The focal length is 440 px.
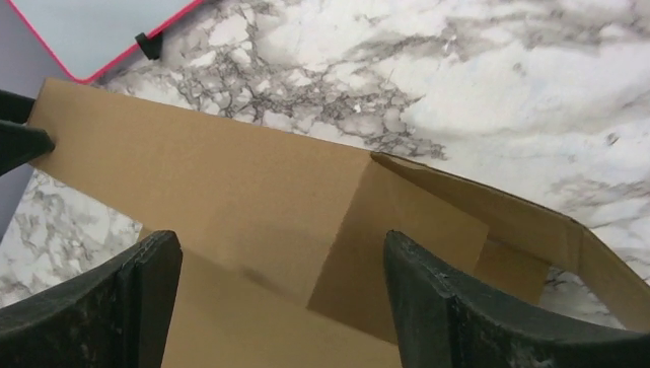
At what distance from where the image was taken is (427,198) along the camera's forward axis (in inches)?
6.81

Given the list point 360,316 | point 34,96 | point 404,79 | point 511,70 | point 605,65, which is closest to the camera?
point 360,316

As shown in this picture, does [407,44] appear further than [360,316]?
Yes

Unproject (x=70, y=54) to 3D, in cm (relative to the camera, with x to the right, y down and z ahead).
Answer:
(-32.7, -16.7, 54.0)

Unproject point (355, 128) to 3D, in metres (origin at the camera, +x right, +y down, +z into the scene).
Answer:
(0.025, -0.048, 0.381)

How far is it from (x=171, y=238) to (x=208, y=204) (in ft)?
0.139

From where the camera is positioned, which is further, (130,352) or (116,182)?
(116,182)

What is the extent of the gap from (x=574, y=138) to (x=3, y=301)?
0.670 meters

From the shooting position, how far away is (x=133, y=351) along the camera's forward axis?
0.103 metres

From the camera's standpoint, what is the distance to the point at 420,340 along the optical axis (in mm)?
106

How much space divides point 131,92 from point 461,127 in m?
0.411

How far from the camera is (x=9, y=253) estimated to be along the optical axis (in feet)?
1.883

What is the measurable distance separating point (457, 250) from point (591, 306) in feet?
0.457

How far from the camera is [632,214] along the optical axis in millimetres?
277

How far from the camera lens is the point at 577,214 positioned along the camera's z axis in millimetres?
290

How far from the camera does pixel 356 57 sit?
1.318 feet

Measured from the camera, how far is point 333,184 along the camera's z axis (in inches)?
6.02

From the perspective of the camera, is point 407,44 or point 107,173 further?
point 407,44

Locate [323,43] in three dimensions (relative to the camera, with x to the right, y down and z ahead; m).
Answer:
(-0.002, -0.135, 0.423)

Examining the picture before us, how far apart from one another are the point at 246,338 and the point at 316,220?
0.837 feet

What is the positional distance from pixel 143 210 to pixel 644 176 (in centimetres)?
29.1

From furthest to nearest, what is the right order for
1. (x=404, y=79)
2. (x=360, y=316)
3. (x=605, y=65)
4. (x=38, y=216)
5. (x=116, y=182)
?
(x=38, y=216) > (x=404, y=79) > (x=605, y=65) > (x=116, y=182) > (x=360, y=316)

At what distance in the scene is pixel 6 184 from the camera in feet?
2.050
